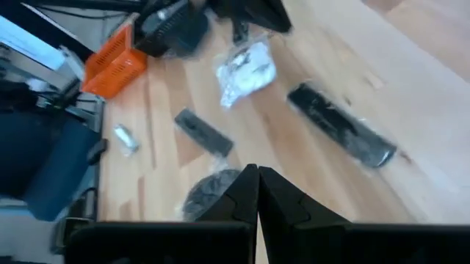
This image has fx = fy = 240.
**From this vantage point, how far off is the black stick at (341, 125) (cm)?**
24.1 cm

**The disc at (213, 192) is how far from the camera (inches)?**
11.0 in

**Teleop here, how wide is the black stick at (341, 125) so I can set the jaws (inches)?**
1.2 in

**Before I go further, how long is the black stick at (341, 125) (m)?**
0.128 m

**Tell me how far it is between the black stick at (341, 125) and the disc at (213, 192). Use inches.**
6.3 in

